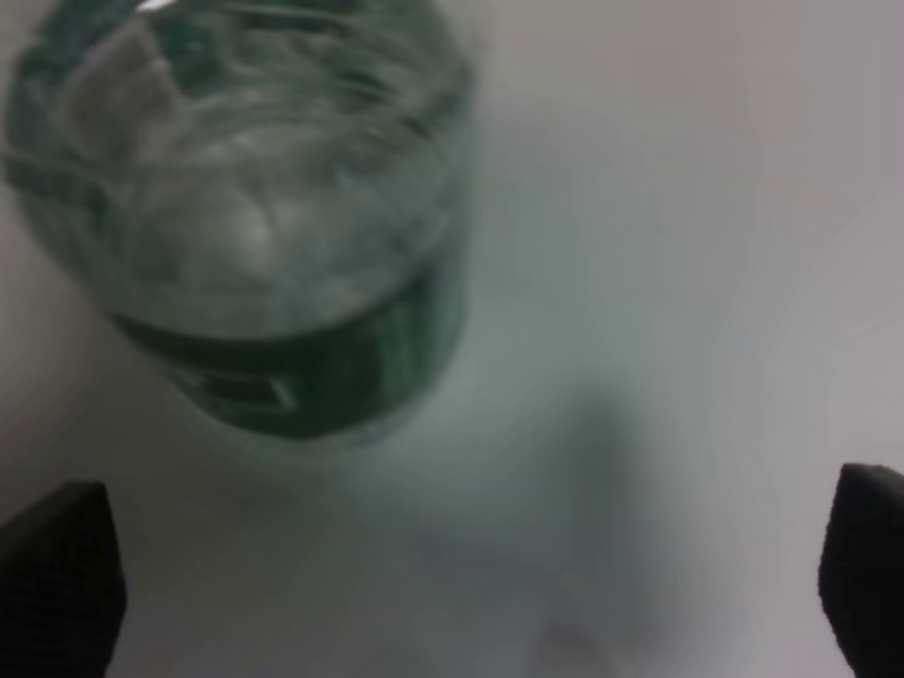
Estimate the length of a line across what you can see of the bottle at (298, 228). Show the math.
Actual span ≈ 9.0 cm
Endpoints: (33, 228), (471, 228)
Apparent span = 471 − 33 = 438 px
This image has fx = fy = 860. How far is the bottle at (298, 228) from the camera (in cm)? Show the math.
Distance = focal length × actual span / apparent span = 860 × 9.0 / 438 = 17.7 cm
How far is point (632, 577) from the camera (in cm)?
15.5
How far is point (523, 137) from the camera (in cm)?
19.2
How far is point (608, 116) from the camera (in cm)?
19.5
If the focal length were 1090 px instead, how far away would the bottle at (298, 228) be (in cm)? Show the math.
Distance = focal length × actual span / apparent span = 1090 × 9.0 / 438 = 22.4 cm
